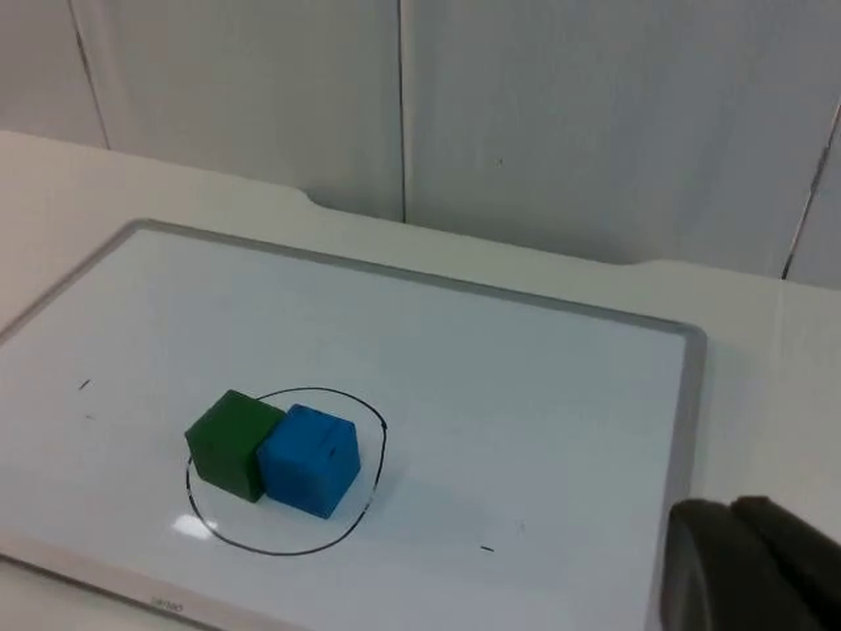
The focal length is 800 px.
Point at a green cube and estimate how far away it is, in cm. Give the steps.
Pixel: (234, 443)
Opposite edges: (215, 485), (251, 397)
Size in the image = √((251 - 215)² + (485 - 397)²) = 95 px
True size ≈ 6.7 cm
Depth = focal length · true size / size in the image = 800 · 6.7 / 95 = 56.4 cm
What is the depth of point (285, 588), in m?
0.514
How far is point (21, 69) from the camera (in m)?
0.970
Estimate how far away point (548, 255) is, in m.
0.811
